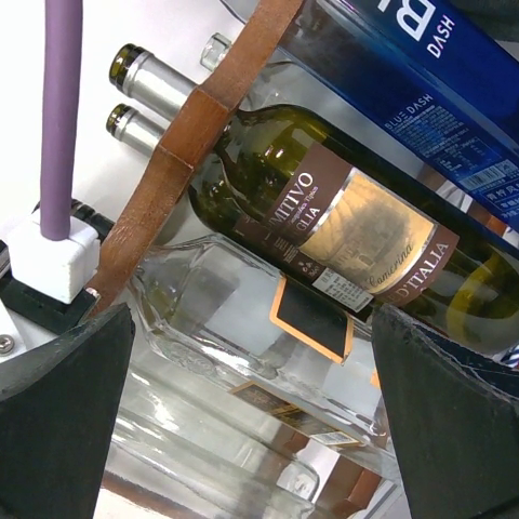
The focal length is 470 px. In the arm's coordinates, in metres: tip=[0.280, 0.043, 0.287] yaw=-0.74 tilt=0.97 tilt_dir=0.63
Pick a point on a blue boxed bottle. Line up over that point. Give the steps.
Blue boxed bottle: at (396, 53)
Going straight down, the gripper lands at: (194, 301)
Gap right in the picture ≈ 0.106 m
Gap up in the picture ≈ 0.139 m
Picture right, in the arm's axes = (cos(yaw), sin(yaw)) = (cos(-0.74), sin(-0.74)) = (0.738, -0.674)
Picture up, in the arm's axes = (-sin(yaw), cos(yaw)) = (0.674, 0.738)
Move = gap right · picture right + gap up · picture up = 0.106 · (0.738, -0.674) + 0.139 · (0.674, 0.738) = (0.172, 0.031) m
Goal = tip + move = (0.280, 0.043) + (0.172, 0.031) = (0.452, 0.074) m
Length of the move = √(0.172² + 0.031²) = 0.175 m
Lined up before the move (within 0.02 m)? 0.175 ≥ 0.02, so no
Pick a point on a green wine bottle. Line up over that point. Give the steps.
Green wine bottle: at (322, 191)
Going straight down, the gripper lands at: (194, 301)
Gap right in the picture ≈ 0.069 m
Gap up in the picture ≈ 0.061 m
Picture right, in the arm's axes = (cos(yaw), sin(yaw)) = (cos(-0.74), sin(-0.74)) = (0.738, -0.674)
Picture up, in the arm's axes = (-sin(yaw), cos(yaw)) = (0.674, 0.738)
Move = gap right · picture right + gap up · picture up = 0.069 · (0.738, -0.674) + 0.061 · (0.674, 0.738) = (0.092, -0.001) m
Goal = tip + move = (0.280, 0.043) + (0.092, -0.001) = (0.372, 0.042) m
Length of the move = √(0.092² + (-0.001)²) = 0.092 m
Lined up before the move (within 0.02 m)? 0.092 ≥ 0.02, so no
